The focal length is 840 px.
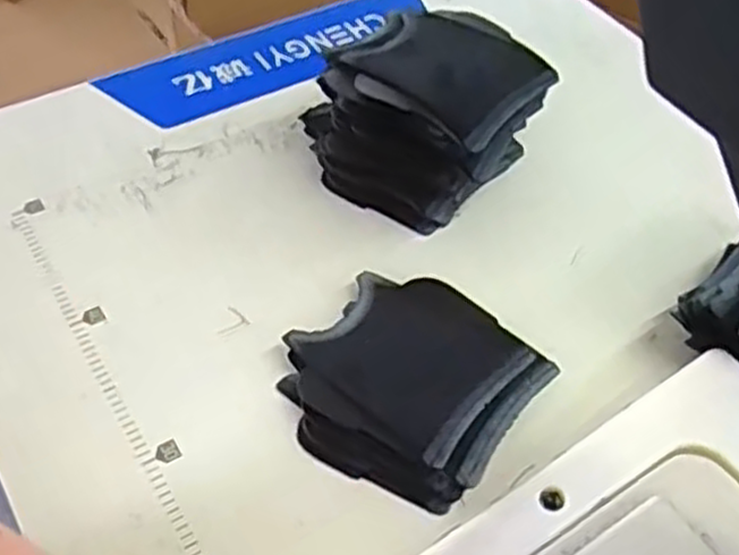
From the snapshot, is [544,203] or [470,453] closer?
[470,453]

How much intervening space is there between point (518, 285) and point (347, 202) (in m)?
0.12

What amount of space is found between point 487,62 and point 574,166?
107 mm

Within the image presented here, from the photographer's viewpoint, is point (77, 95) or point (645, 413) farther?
point (77, 95)

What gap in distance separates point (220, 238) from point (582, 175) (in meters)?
0.25

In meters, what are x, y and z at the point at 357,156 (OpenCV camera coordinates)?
(-0.007, -0.074, 0.512)

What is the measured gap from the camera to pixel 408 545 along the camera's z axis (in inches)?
15.40

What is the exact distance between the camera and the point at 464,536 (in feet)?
1.27

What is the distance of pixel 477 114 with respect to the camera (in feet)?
1.57

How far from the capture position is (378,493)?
1.343 ft

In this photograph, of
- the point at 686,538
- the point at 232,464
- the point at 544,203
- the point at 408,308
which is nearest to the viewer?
the point at 686,538

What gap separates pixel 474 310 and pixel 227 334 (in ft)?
0.45

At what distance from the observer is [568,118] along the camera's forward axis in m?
0.61

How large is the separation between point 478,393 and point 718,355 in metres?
0.13

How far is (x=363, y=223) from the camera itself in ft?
1.74

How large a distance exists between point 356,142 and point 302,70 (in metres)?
0.14

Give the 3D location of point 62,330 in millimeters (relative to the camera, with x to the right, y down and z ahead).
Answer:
(-170, 30, 468)

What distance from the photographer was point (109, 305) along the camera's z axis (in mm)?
475

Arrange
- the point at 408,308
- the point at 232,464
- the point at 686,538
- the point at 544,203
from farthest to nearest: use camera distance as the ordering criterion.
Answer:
1. the point at 544,203
2. the point at 408,308
3. the point at 232,464
4. the point at 686,538

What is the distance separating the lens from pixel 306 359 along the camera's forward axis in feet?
1.45

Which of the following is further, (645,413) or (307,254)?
(307,254)

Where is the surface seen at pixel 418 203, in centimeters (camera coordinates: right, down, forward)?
(3.0, -4.5, 51.3)

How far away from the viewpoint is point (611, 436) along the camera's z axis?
0.41 meters
